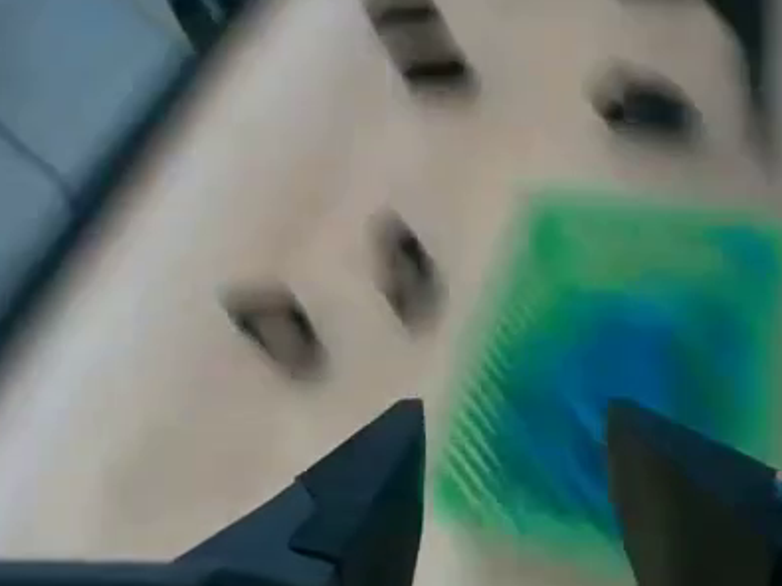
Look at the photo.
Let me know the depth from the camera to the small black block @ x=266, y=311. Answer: 34.0 centimeters.
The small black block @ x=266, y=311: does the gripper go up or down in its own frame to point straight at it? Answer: Down.
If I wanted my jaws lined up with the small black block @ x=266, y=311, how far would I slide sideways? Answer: Left 11.1 centimeters.
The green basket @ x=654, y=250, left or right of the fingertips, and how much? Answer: Right 7.9 centimeters.
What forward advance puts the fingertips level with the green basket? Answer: 18.7 centimeters.
